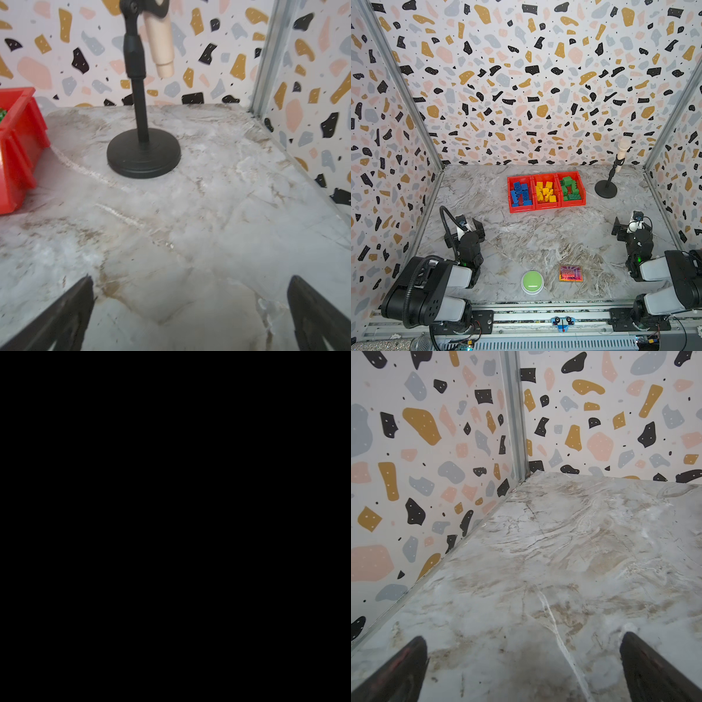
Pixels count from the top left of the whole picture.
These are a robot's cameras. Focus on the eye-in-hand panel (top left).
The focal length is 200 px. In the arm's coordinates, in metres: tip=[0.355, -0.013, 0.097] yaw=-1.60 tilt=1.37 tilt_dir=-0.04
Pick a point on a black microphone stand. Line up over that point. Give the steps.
Black microphone stand: at (142, 152)
Where the gripper would land: (182, 340)
Offset right in the picture ≈ -0.064 m
Offset up in the picture ≈ 0.201 m
Picture right, in the arm's axes = (cos(yaw), sin(yaw)) = (cos(-1.60), sin(-1.60)) = (-0.029, -1.000)
Picture up, in the arm's axes = (-sin(yaw), cos(yaw)) = (1.000, -0.029)
Move = offset right × picture right + offset up × picture up = -0.064 × (-0.029, -1.000) + 0.201 × (1.000, -0.029) = (0.203, 0.058) m
Goal = tip + move = (0.355, -0.013) + (0.203, 0.058) = (0.558, 0.045) m
Distance to move = √(0.203² + 0.058²) = 0.211 m
Lined up before moving (within 0.02 m)? 0.211 ≥ 0.02, so no
